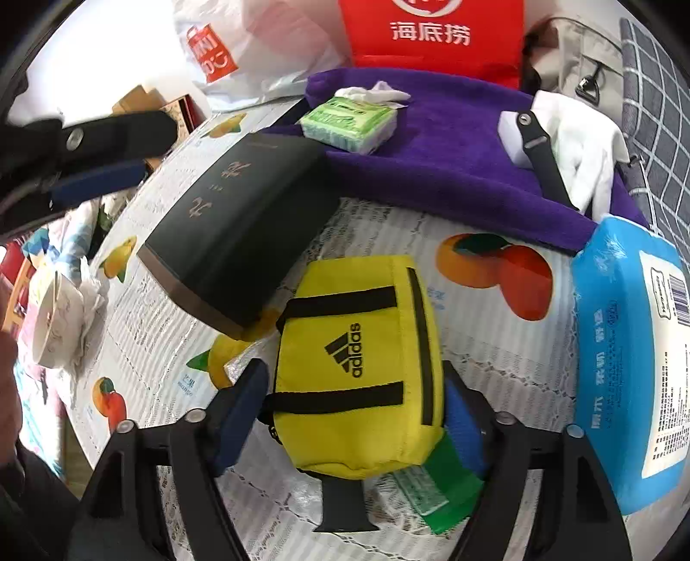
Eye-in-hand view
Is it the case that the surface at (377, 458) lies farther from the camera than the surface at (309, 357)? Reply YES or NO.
NO
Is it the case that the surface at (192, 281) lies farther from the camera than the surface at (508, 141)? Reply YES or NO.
NO
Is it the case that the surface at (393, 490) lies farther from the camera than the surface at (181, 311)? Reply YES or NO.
NO
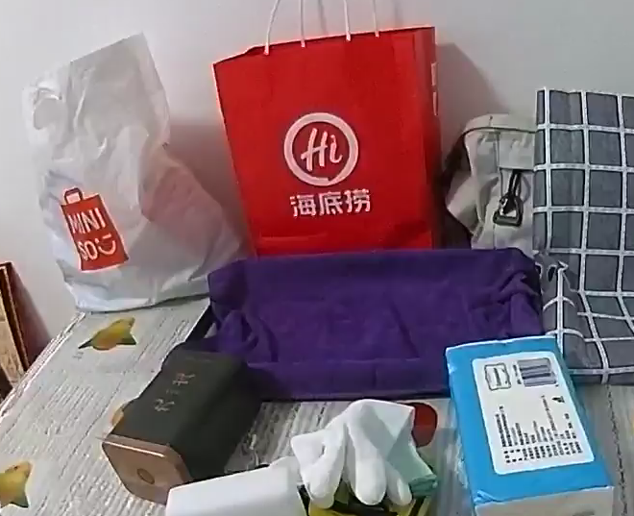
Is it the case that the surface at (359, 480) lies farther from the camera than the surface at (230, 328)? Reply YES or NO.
NO
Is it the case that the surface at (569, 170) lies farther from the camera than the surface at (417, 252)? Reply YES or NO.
NO
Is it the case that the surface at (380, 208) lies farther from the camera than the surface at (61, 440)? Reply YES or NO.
YES
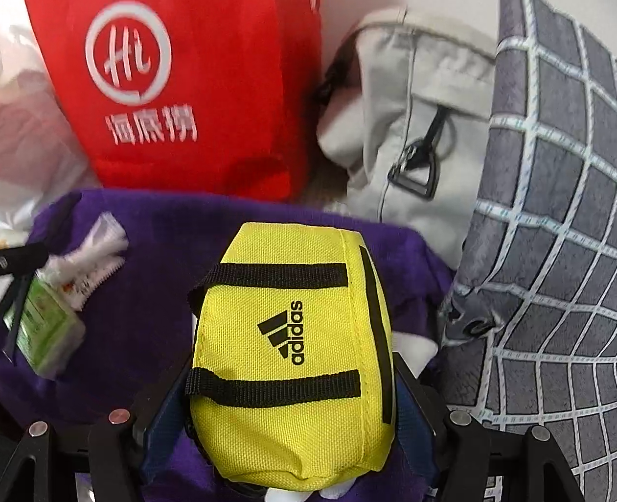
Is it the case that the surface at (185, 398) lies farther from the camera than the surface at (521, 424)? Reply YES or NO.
NO
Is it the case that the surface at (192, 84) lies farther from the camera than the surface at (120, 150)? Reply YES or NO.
NO
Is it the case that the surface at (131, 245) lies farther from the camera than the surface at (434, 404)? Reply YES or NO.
YES
